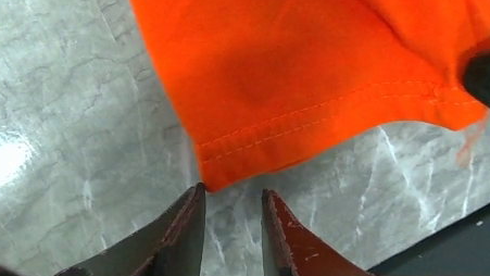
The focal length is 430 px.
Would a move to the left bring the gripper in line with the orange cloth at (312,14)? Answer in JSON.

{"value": false}

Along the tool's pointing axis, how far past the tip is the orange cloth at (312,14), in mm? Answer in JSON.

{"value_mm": 47}

